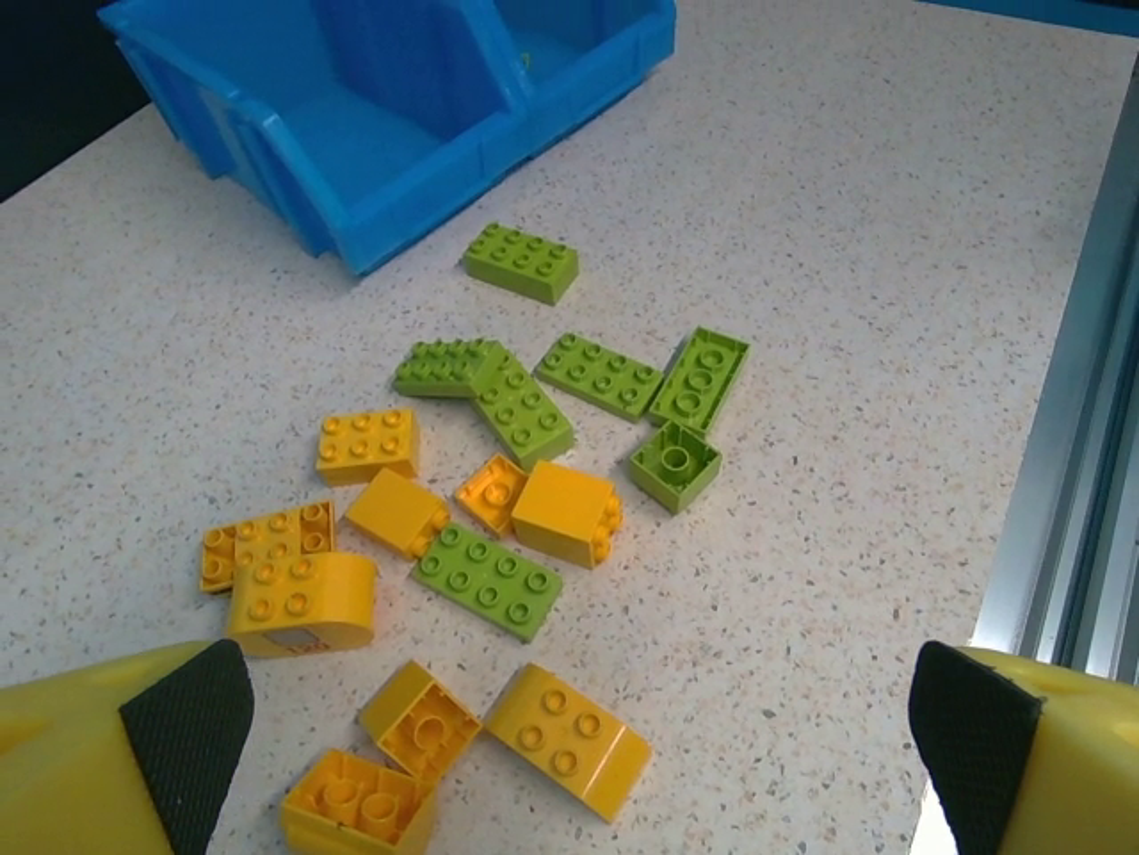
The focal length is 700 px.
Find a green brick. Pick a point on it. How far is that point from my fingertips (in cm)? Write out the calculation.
Where the fingertips would meet: at (578, 681), depth ≈ 9.3 cm
Green brick: at (511, 592), depth ≈ 31.2 cm
Forward = object depth - fingertip depth = 31.2 - 9.3 = 21.9 cm
Right of the fingertips ≈ -2.7 cm
Down from the fingertips ≈ 4.0 cm
Total distance = √(forward² + right² + down²) = √(21.9² + (-2.7)² + 4.0²) = 22.4 cm
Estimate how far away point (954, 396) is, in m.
0.362
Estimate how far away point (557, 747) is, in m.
0.266
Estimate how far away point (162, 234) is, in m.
0.490
